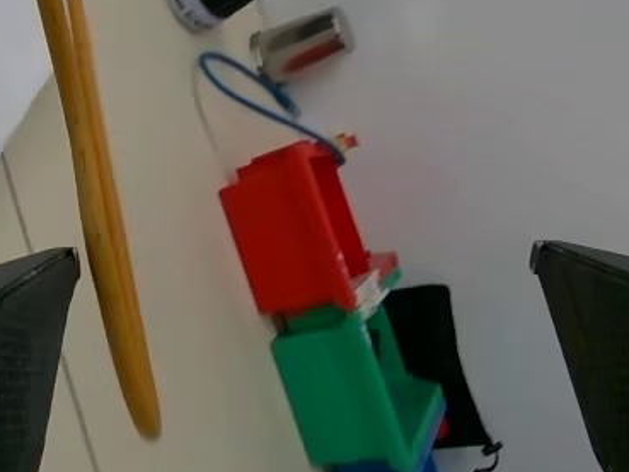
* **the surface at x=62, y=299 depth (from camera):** 9 centimeters
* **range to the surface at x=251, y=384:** 47 centimeters
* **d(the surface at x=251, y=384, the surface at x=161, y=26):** 27 centimeters
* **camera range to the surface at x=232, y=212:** 49 centimeters
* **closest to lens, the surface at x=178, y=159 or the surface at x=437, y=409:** the surface at x=178, y=159
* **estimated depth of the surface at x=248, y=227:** 49 centimeters
